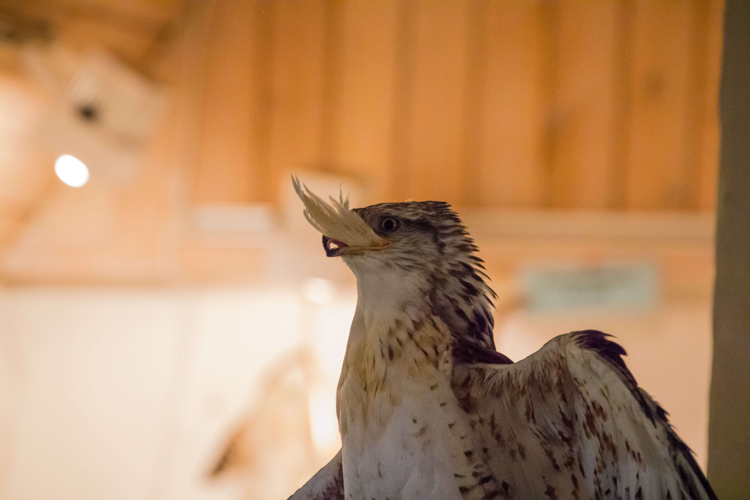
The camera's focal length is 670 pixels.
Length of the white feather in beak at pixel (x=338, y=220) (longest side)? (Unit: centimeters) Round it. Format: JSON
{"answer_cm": 8}

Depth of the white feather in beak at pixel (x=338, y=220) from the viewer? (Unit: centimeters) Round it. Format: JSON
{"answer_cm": 45}

